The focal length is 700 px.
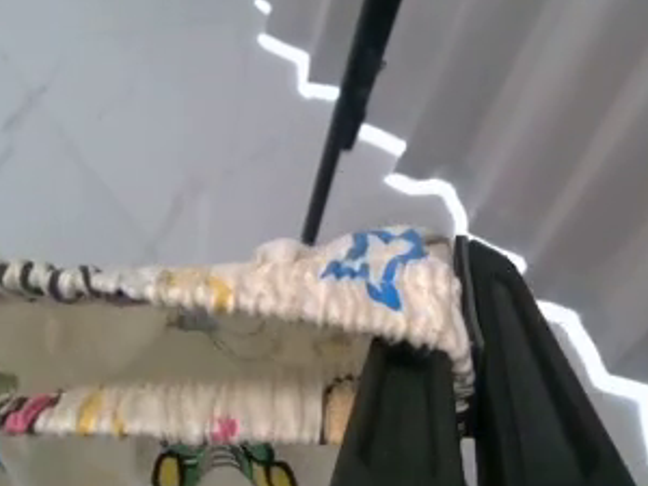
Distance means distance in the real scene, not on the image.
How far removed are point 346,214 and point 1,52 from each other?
850mm

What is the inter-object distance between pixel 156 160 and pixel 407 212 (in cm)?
55.5

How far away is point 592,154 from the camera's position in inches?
55.14

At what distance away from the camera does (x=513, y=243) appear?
160.0 centimetres

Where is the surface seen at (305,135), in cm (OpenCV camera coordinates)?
(-3.9, -25.2, 167.7)

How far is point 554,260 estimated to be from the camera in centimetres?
155.1

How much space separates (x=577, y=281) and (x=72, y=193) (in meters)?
1.080

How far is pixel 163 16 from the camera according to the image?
72.05 inches

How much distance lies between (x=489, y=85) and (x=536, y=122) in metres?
0.135

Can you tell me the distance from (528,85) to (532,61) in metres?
0.055

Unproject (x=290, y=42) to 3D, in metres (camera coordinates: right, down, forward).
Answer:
(-0.083, -0.524, 1.875)

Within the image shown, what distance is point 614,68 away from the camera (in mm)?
1287

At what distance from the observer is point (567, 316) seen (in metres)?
1.480

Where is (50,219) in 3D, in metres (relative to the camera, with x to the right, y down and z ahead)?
(-0.514, -0.043, 1.375)

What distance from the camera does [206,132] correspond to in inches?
63.29

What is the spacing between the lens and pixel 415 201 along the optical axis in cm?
162.5

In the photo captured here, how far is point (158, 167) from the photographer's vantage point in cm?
152.0

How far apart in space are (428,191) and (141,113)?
673 millimetres
